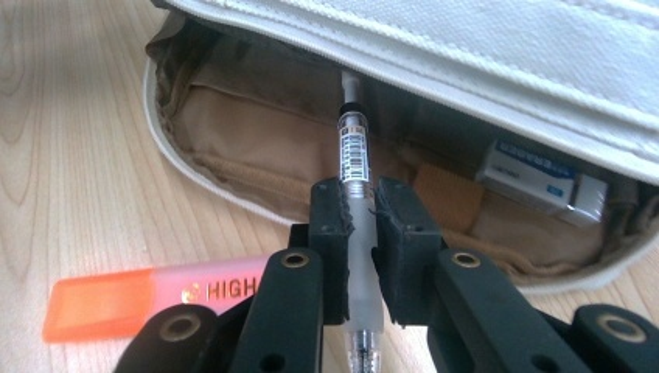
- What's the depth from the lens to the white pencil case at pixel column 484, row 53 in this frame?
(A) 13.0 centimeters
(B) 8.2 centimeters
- (B) 8.2 centimeters
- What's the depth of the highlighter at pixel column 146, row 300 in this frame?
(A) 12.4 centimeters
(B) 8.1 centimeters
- (A) 12.4 centimeters
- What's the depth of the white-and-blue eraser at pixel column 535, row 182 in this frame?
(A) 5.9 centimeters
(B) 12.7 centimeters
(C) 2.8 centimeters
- (B) 12.7 centimeters
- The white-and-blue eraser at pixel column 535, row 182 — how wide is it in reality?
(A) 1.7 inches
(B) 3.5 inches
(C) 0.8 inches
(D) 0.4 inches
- (C) 0.8 inches
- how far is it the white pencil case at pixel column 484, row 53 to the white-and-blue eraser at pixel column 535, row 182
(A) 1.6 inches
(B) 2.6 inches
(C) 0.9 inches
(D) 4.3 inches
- (B) 2.6 inches
